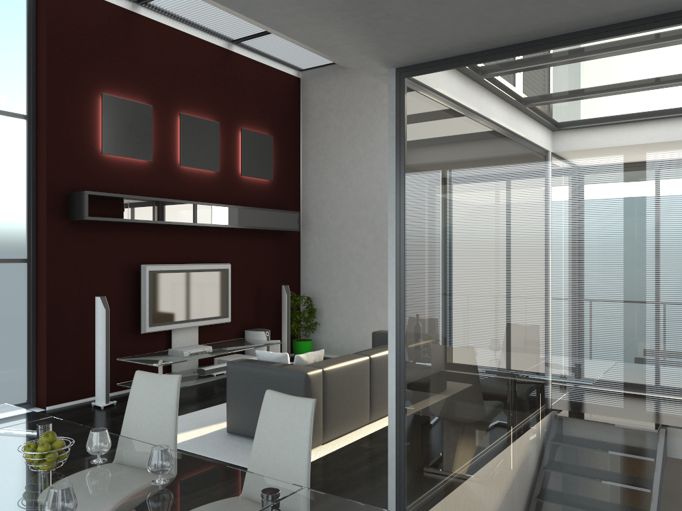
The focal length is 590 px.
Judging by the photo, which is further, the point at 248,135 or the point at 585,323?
the point at 248,135

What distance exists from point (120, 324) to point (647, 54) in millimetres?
5990

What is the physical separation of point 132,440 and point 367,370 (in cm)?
302

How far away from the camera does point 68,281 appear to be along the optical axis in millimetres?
6335

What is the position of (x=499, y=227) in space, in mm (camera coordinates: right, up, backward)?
(832, 145, -3106)

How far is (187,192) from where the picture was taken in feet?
25.2

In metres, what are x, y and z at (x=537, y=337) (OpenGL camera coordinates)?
(1.00, -0.42, -2.99)

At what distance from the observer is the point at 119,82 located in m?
6.85

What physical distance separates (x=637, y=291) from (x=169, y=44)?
652 cm

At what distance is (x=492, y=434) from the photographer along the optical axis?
3126 mm

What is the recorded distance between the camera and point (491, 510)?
3129 mm

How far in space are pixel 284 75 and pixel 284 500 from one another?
8.12 meters

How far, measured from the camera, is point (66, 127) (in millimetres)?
6311

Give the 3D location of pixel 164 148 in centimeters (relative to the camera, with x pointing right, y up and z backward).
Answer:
(-220, 134, -738)

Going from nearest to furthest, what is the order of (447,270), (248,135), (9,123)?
1. (447,270)
2. (9,123)
3. (248,135)

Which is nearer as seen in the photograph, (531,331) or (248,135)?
(531,331)

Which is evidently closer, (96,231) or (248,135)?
(96,231)

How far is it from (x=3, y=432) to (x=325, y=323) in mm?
6612

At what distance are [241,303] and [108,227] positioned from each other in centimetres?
237

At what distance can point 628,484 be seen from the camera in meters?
2.76

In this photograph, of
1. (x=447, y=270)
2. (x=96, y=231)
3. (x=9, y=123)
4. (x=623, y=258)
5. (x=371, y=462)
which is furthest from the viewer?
(x=96, y=231)

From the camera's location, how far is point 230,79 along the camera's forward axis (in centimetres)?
833

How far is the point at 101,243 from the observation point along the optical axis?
21.8ft
